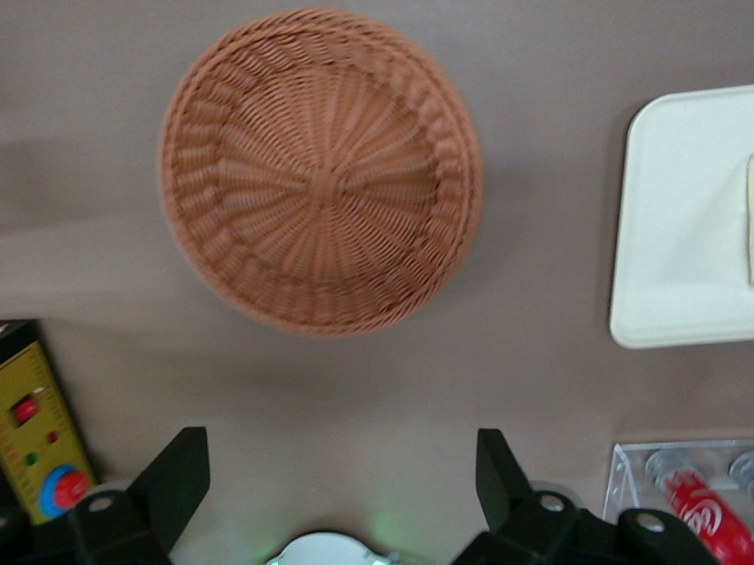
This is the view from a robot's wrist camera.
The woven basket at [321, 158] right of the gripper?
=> nope
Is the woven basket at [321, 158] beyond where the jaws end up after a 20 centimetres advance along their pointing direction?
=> yep
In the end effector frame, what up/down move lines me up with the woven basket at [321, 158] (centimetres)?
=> 13.0 centimetres up
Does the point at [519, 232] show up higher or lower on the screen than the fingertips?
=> higher
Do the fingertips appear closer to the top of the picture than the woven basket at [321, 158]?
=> nope
